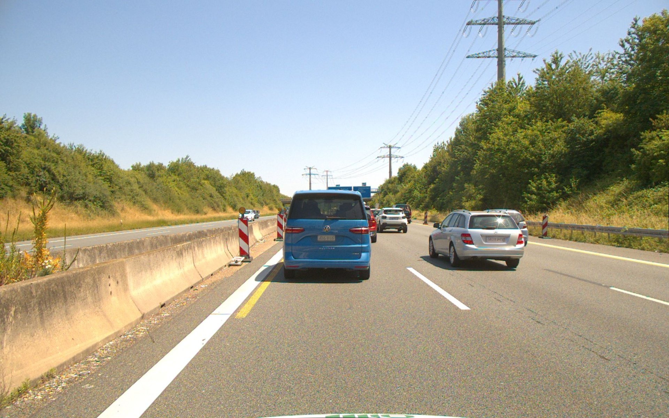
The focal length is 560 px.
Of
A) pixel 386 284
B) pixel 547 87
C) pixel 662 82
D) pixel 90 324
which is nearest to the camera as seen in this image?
pixel 90 324

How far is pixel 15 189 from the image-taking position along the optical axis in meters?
50.0

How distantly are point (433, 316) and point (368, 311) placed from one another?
100 centimetres

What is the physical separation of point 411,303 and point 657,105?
33289 mm

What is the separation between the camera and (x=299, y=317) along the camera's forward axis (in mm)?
7834

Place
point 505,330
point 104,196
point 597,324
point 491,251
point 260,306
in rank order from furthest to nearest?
point 104,196
point 491,251
point 260,306
point 597,324
point 505,330

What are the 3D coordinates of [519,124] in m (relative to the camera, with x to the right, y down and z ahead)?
(16.56, -7.16, 51.92)

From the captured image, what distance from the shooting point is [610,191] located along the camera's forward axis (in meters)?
33.9

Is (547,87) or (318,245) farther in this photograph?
(547,87)

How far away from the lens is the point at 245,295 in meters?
9.85

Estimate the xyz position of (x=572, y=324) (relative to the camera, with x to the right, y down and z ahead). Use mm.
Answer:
(3096, 1507, 7487)

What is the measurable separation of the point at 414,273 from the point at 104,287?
7.98 metres

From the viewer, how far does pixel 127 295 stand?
7.33m

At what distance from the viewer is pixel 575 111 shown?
4881cm

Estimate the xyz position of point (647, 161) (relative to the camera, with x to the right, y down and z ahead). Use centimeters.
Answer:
(1704, -232, 3118)

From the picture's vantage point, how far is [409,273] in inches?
520

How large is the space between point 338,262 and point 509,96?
60228 millimetres

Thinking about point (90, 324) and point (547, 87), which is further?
point (547, 87)

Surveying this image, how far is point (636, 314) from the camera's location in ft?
27.0

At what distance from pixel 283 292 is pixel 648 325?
5850 millimetres

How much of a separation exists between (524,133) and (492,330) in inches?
1629

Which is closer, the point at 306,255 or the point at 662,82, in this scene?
the point at 306,255

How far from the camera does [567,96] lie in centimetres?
5029
